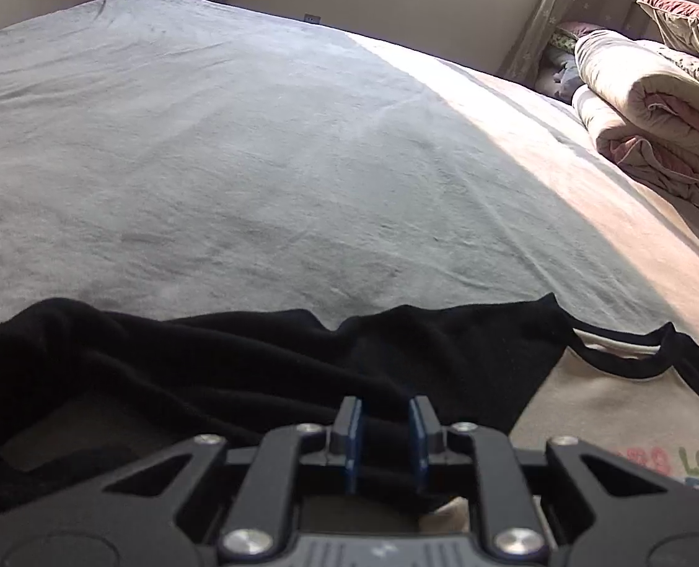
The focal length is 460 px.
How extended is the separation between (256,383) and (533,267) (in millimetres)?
292

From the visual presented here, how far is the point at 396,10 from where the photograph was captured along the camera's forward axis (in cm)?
205.9

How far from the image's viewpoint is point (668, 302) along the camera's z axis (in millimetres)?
442

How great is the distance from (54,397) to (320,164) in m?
0.355

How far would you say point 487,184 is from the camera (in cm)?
54.7

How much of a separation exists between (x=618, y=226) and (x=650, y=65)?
0.523 metres

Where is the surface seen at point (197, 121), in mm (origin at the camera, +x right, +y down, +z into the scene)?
(-175, -186, 489)

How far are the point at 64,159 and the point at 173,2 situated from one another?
1084mm

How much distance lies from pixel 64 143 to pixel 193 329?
31.1 cm

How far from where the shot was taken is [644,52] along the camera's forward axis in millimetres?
862

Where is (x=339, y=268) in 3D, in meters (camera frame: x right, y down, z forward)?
(-0.007, -0.011, 0.339)

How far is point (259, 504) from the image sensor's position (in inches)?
2.70

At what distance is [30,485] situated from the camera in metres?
0.136

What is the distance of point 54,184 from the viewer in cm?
33.5

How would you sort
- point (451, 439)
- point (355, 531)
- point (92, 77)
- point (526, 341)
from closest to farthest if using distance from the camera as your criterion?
point (451, 439)
point (355, 531)
point (526, 341)
point (92, 77)

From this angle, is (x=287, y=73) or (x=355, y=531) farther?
(x=287, y=73)

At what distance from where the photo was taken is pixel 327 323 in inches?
11.55

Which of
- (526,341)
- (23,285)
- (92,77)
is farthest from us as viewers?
(92,77)

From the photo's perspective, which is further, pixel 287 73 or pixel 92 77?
pixel 287 73

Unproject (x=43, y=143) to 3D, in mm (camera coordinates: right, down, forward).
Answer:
(-316, -145, 384)

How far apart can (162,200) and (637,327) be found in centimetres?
45.1

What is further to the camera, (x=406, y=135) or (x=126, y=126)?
(x=406, y=135)

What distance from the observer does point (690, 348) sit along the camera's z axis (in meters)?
0.349
